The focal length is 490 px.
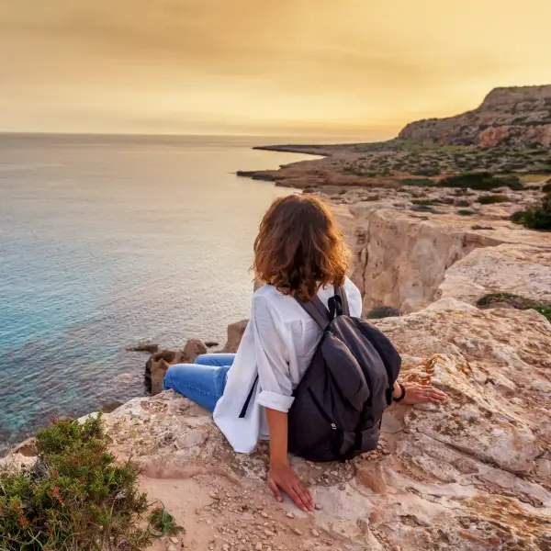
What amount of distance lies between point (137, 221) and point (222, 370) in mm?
43283

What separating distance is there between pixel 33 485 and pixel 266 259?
201 centimetres

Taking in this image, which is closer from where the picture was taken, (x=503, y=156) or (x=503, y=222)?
(x=503, y=222)

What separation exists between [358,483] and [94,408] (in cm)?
1388

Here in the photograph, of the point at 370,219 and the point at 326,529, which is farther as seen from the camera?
the point at 370,219

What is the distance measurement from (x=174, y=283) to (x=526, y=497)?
25.1 m

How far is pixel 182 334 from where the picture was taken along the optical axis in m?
21.8

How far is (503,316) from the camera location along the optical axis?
24.4 ft

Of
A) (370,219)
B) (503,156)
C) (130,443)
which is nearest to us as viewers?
(130,443)

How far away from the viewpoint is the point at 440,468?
402 centimetres

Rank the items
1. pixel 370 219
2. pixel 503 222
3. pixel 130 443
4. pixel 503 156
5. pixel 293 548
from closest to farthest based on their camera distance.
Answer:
pixel 293 548 < pixel 130 443 < pixel 503 222 < pixel 370 219 < pixel 503 156

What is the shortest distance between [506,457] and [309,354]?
2083mm

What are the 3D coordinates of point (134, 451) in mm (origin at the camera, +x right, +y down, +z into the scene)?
(-1133, 1413, 3953)

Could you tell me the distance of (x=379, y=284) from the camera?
20.2 meters

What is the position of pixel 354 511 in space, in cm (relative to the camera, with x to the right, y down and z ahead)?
(55, 166, 346)

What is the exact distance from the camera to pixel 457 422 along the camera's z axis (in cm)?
441

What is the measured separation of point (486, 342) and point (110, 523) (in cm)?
505

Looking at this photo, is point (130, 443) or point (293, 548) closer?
point (293, 548)

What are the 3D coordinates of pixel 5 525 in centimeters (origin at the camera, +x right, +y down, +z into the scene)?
(-148, 137, 269)

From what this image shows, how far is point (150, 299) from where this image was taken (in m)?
25.1

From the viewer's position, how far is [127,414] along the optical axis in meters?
4.53

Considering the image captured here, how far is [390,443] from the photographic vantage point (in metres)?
4.25

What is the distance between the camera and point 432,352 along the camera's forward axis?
6016 millimetres
